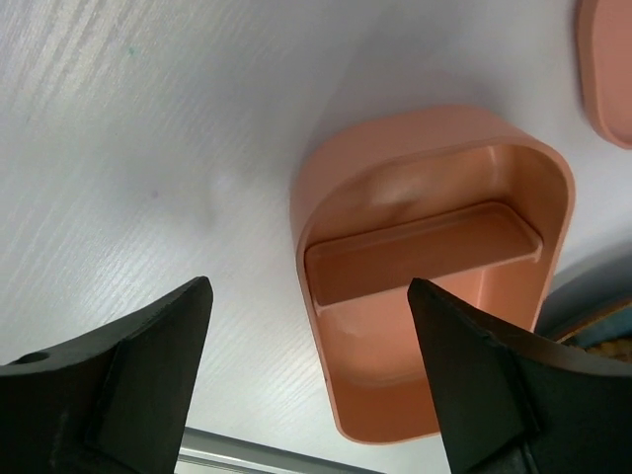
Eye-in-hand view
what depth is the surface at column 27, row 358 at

8 cm

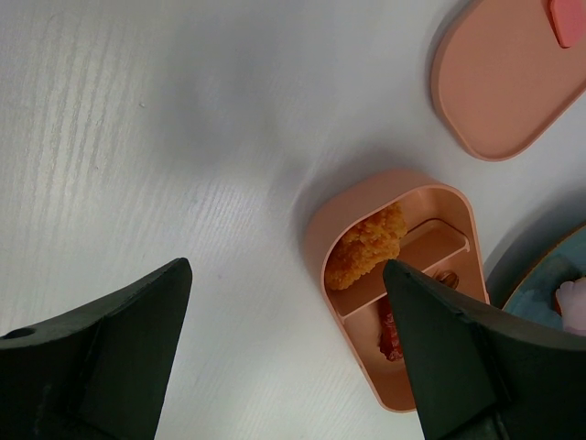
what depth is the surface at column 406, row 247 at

24 cm

